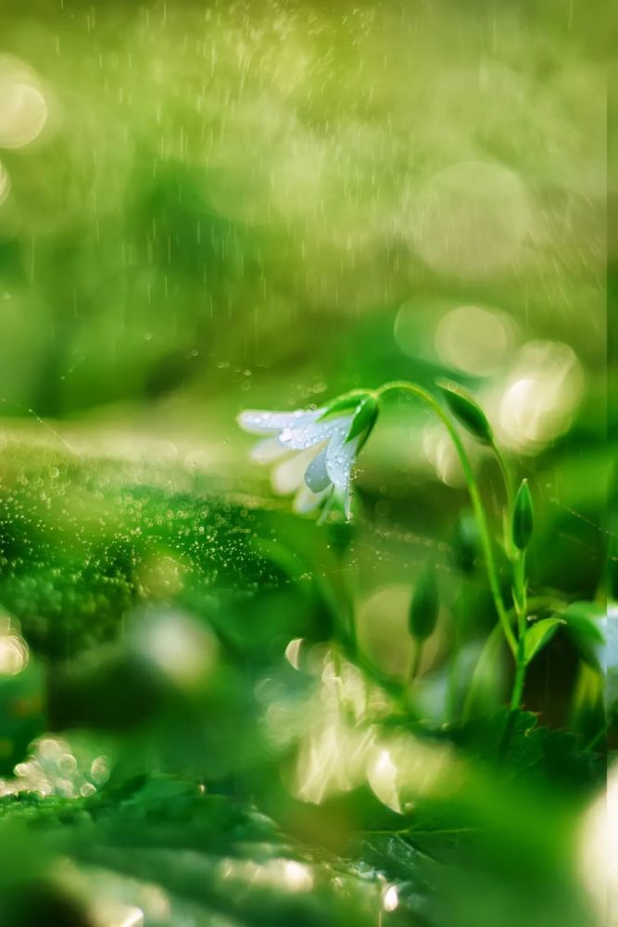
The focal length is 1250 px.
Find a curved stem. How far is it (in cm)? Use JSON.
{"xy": [472, 493], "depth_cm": 19.6}
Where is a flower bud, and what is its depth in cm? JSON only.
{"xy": [424, 606], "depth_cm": 18.7}
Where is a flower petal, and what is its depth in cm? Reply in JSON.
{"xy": [267, 420], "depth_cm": 19.3}
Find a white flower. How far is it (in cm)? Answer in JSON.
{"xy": [312, 448], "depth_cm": 18.4}
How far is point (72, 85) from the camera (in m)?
0.243
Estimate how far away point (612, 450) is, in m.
0.211
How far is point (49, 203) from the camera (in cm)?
24.8
